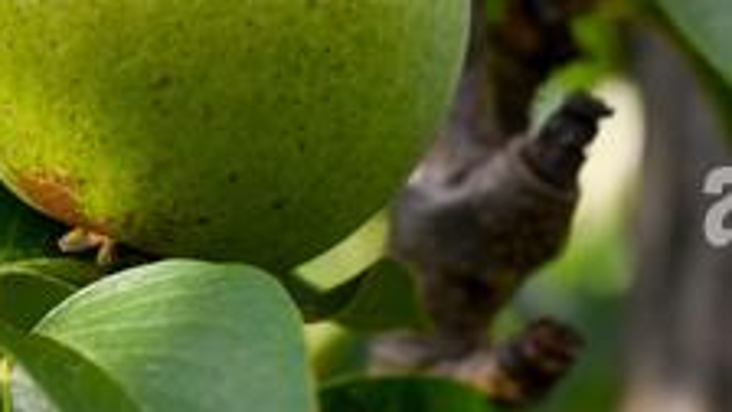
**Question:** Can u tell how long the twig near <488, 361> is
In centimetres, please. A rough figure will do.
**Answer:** 3 cm

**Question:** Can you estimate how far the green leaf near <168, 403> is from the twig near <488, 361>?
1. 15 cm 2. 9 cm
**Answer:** 1

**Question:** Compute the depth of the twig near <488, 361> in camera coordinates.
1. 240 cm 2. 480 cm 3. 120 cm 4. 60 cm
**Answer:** 4

